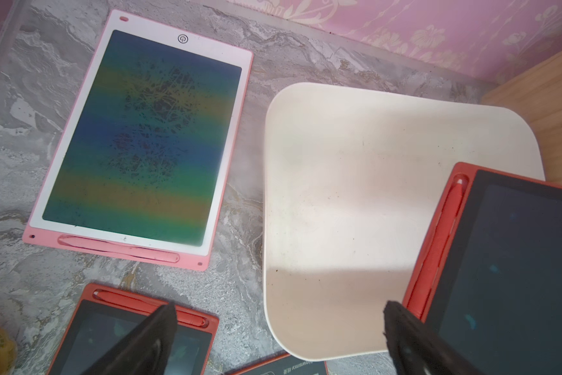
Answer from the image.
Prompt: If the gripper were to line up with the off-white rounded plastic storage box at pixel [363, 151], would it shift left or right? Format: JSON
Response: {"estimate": "right"}

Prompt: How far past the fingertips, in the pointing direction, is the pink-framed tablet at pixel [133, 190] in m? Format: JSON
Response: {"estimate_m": 0.163}

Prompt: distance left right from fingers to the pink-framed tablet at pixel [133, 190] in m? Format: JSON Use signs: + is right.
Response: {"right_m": -0.170}

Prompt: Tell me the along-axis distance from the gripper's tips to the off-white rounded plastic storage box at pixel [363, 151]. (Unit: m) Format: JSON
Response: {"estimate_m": 0.246}

